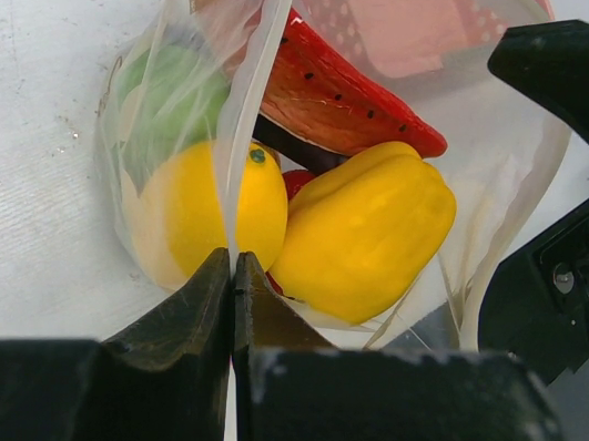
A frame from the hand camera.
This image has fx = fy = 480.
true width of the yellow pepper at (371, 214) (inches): 3
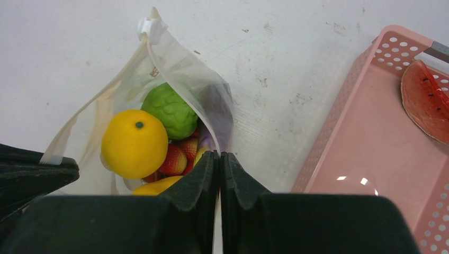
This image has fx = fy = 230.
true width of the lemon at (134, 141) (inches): 2
